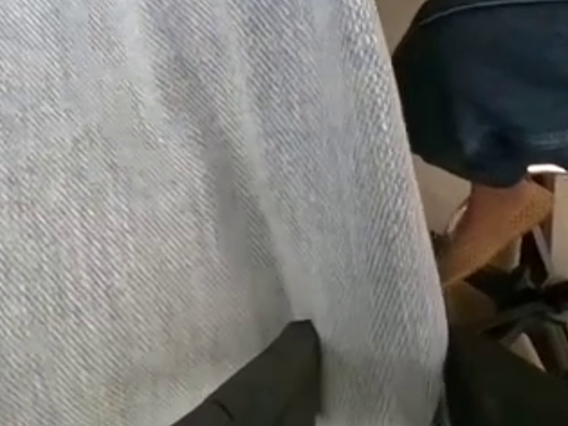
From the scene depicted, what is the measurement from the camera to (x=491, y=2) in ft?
1.648

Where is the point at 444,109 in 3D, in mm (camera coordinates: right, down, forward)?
(154, -98, 559)

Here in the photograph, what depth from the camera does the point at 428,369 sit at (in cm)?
9.7

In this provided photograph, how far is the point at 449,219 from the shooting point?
3.448 feet

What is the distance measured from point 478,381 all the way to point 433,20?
50.5cm

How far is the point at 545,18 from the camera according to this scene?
0.484 m

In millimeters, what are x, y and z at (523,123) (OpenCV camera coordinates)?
(214, -79, 515)

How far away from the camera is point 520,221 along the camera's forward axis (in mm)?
822

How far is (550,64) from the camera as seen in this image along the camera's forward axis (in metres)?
0.489

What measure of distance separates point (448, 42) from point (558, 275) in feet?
2.043

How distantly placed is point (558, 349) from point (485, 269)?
184 mm

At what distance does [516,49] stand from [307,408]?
0.488 metres

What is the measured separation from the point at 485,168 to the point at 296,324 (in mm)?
540

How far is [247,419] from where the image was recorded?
0.067 m

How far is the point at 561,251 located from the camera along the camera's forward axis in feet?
3.292

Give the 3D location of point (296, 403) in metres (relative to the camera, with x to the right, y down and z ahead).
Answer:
(0.002, 0.026, 0.077)

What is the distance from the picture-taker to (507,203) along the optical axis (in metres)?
0.813

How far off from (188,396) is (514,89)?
0.465m
